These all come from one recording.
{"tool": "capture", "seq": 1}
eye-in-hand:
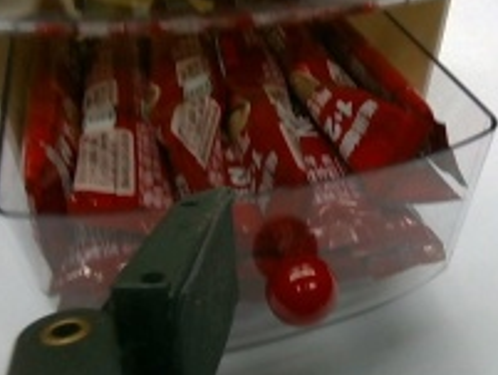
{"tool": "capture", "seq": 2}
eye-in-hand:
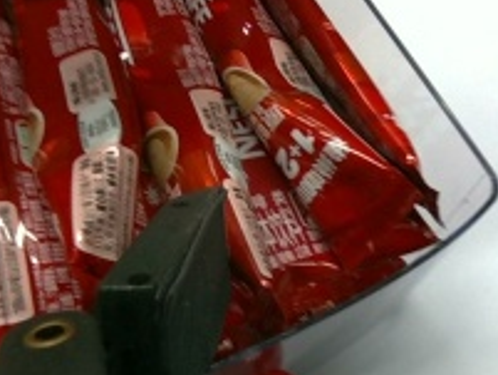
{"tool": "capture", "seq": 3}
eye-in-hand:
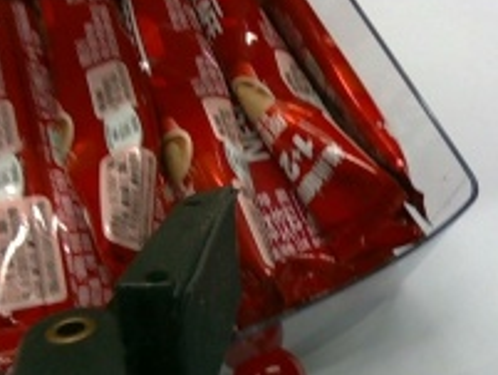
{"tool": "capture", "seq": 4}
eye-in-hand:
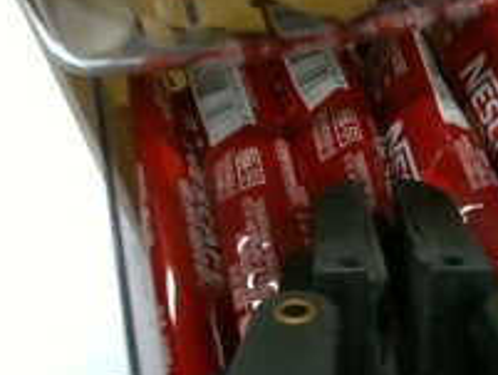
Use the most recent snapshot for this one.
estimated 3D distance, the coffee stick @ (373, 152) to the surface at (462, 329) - 5.5 centimeters
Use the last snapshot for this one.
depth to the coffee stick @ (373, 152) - 11.9 centimeters
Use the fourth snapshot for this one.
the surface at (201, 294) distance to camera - 9.5 centimeters
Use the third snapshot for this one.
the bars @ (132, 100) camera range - 13.8 centimeters
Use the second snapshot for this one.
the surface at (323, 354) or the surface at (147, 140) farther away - the surface at (323, 354)
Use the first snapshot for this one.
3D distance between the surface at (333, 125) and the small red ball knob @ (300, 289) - 5.5 centimeters
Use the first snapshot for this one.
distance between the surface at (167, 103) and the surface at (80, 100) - 2.5 centimeters
